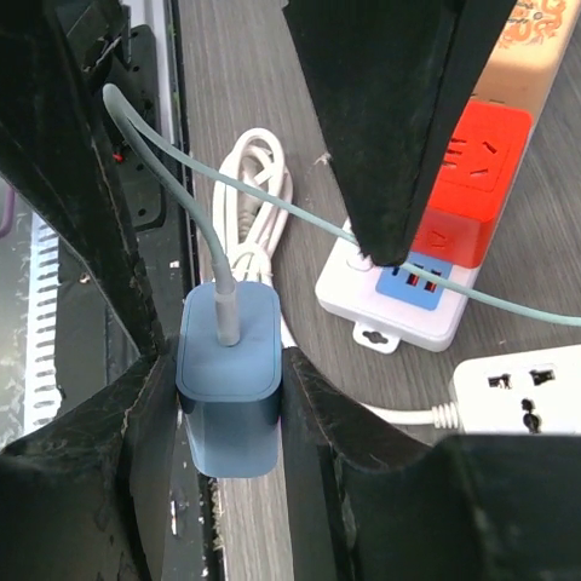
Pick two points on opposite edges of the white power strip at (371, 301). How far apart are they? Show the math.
True size ≈ 7.8 cm
Edges: (320, 277), (452, 339)
Size in the image = sqrt((452 - 320)^2 + (339 - 277)^2) = 146 px
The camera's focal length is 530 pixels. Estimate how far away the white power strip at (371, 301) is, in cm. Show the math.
Distance from the camera = focal length * true size / size in the image = 530 * 7.8 / 146 = 28.3 cm
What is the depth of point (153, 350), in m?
0.12
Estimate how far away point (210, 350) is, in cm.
13.5
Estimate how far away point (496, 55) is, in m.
0.25
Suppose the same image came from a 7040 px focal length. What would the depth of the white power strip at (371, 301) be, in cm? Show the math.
Distance from the camera = focal length * true size / size in the image = 7040 * 7.8 / 146 = 376.1 cm
